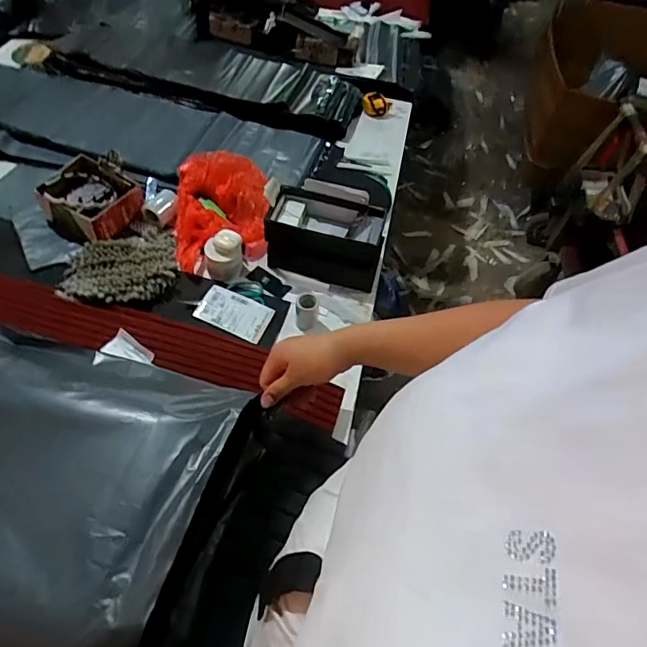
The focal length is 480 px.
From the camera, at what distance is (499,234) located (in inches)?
83.89

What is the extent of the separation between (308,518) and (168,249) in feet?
2.147

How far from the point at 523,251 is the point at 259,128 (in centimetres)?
143.1

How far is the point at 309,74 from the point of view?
1222 mm

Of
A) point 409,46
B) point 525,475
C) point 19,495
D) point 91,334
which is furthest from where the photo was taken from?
point 409,46

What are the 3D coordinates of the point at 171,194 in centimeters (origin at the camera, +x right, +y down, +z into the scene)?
(-31.1, -26.6, 95.5)

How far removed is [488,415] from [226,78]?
122.0cm

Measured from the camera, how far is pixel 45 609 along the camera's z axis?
43.6 cm

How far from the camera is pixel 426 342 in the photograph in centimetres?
51.4

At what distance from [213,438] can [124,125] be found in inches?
37.30

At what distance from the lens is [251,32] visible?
133.6 centimetres

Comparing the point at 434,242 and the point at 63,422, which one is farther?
the point at 434,242

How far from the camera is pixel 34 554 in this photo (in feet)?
1.504

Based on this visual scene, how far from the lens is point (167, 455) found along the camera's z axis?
1.688ft

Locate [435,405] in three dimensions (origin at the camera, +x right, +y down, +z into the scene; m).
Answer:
(0.064, 0.046, 0.279)

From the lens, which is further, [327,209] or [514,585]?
[327,209]

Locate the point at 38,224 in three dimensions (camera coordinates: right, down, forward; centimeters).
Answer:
(-56.0, -19.6, 92.3)

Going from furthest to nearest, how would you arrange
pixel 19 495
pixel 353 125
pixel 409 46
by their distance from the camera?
pixel 409 46 > pixel 353 125 > pixel 19 495

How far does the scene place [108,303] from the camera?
817 millimetres

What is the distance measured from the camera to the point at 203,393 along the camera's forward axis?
1.911ft

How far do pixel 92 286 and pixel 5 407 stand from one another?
1.082 ft

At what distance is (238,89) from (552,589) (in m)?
1.303
